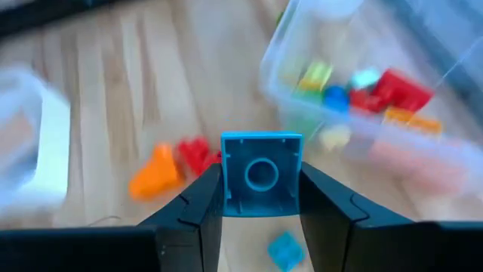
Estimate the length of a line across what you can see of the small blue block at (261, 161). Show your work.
Physical size ≈ 3.4 cm
Edges: (261, 132), (261, 217)
Apparent size = 217 - 132 = 85 px
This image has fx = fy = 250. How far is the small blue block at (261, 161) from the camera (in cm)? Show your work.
Depth = focal length × physical size / apparent size = 250 × 3.4 / 85 = 10.0 cm
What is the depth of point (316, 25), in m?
0.41
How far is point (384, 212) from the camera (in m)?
0.06
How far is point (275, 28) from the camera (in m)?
0.41
